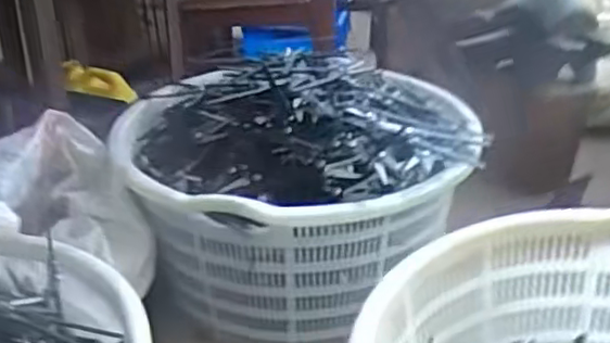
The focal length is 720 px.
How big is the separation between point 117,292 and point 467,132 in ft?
2.094

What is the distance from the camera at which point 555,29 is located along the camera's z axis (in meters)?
1.778

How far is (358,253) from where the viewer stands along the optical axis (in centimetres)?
112.1

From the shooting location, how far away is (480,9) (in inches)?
82.60

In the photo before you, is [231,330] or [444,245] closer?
[444,245]

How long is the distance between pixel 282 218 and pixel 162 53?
1187mm

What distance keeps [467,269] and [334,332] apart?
1.011 feet

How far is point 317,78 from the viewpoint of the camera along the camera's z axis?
51.37 inches

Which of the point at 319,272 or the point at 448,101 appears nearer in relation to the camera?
the point at 319,272

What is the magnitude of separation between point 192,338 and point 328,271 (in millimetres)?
309

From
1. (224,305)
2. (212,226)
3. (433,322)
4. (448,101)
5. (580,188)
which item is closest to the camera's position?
(433,322)

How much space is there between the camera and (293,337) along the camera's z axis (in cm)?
119.3

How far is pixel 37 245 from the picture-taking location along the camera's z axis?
1.020 metres

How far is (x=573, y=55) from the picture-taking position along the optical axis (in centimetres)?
176.9

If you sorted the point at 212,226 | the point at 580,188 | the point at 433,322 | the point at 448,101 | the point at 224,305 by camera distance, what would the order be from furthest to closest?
the point at 580,188
the point at 448,101
the point at 224,305
the point at 212,226
the point at 433,322

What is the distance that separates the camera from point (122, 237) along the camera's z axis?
1.150 m

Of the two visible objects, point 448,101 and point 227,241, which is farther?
point 448,101

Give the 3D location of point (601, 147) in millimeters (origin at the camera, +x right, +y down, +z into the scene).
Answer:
(814, -67, 2007)

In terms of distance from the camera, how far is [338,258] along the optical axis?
111.8 cm

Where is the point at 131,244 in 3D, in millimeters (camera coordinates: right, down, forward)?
(-273, 115, 1133)

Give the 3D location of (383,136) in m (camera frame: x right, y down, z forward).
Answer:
(0.127, -0.057, 1.177)

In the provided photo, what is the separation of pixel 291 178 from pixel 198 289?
25.8 cm

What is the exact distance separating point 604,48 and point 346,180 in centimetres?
97.8
